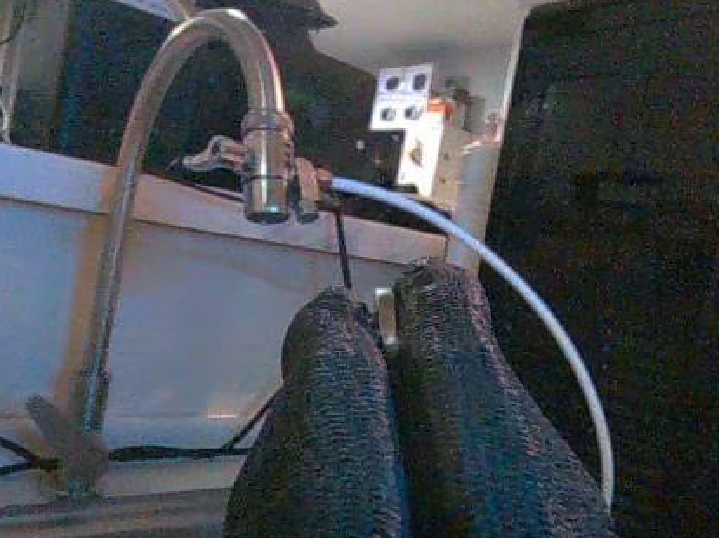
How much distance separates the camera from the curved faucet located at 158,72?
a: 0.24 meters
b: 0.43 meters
b

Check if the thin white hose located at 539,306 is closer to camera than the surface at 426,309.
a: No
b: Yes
a

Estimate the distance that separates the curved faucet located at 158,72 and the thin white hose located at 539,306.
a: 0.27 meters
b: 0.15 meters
a

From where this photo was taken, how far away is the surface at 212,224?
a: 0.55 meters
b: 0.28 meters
a

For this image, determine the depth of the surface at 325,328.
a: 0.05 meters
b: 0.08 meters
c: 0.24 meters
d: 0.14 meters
b

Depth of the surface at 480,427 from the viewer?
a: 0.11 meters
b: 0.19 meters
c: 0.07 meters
c

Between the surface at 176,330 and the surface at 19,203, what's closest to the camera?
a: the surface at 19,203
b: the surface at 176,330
a

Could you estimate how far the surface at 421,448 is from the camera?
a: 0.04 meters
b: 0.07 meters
b

